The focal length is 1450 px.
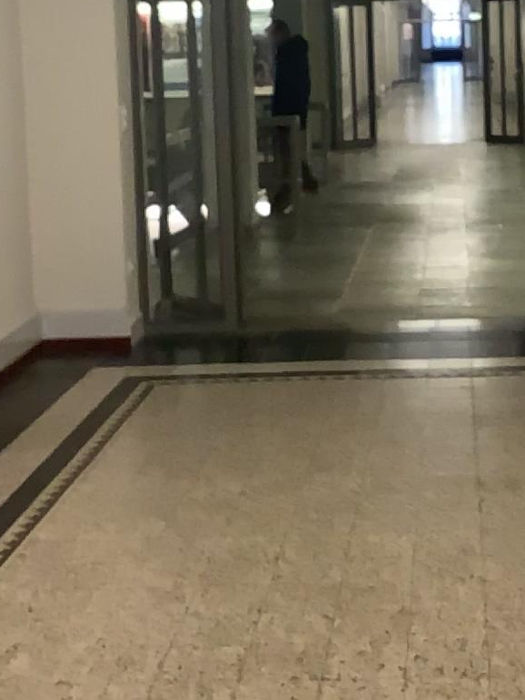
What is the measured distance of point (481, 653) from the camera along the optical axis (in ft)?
12.0

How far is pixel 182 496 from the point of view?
4.98 meters

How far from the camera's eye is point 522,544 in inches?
172

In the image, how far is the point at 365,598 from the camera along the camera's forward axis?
4045mm
